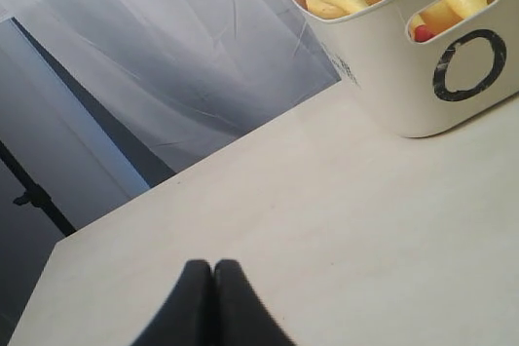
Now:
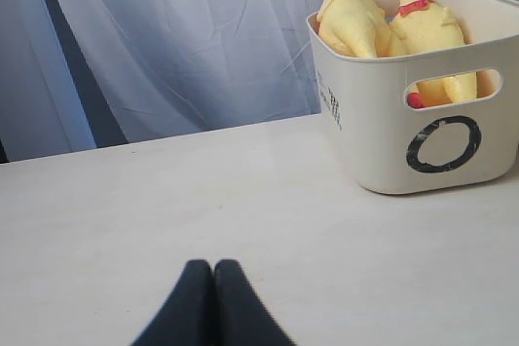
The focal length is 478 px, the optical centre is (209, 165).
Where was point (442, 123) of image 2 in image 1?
[457, 45]
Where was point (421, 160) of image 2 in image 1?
[451, 89]
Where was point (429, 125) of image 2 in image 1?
[445, 52]
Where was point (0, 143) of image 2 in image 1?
[63, 217]
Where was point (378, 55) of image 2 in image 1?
[368, 3]
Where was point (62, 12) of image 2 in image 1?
[76, 79]
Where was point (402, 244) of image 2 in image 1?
[462, 179]
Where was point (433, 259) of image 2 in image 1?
[498, 184]
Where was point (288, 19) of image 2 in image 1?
[280, 3]
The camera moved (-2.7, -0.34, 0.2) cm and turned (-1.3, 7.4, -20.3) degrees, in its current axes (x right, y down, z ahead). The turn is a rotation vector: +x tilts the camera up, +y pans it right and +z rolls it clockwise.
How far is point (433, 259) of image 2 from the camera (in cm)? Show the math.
Same point in image 1: (498, 184)
Lens distortion: small
Without the rotation = (498, 184) rotated by (1.3, -7.4, 20.3) degrees = (399, 255)
Parallax in x = 399 − 433 = -34 px
Pixels from centre = 399 − 209 = 190 px
Depth = (focal length × move right − pixels from centre × move ahead) / parallax = (478 × (-2.7) − 190 × 0.2) / (-34) = (-1290.6 − 38) / (-34) = -1328.6 / (-34) = 39.1 cm
